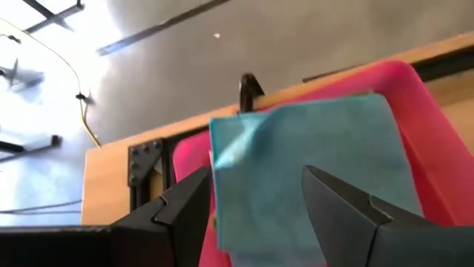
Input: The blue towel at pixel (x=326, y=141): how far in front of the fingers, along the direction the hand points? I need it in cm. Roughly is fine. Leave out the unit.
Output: 11
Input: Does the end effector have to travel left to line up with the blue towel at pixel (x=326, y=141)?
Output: No
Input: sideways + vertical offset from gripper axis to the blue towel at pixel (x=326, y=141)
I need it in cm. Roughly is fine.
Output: right by 7, then down by 3
